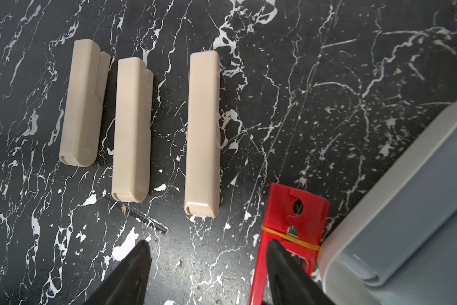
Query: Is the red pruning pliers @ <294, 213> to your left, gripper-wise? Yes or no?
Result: no
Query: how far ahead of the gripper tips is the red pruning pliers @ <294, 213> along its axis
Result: In the gripper's forward direction, the gap from the tips to the red pruning pliers @ <294, 213> measures 1.7 inches.
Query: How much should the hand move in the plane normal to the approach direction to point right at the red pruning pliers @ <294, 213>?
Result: Aligning the claw with the red pruning pliers @ <294, 213> in the tool frame takes 2.6 inches right and 0.9 inches down.
